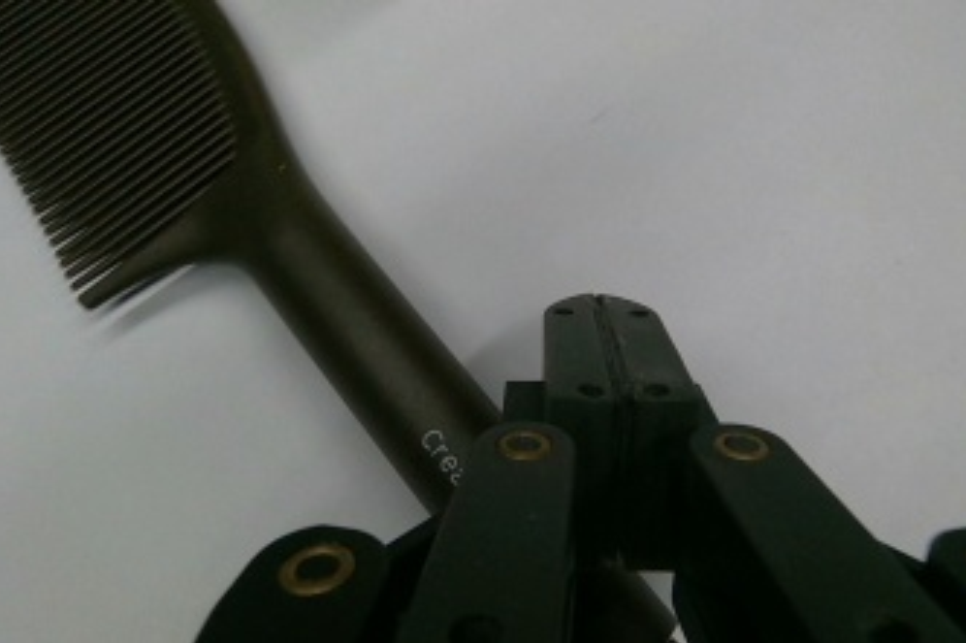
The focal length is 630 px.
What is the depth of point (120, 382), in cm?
11.2
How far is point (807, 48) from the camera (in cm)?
13.8
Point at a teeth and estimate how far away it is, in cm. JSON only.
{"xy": [82, 77], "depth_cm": 12.8}
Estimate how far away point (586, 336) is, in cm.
9.5
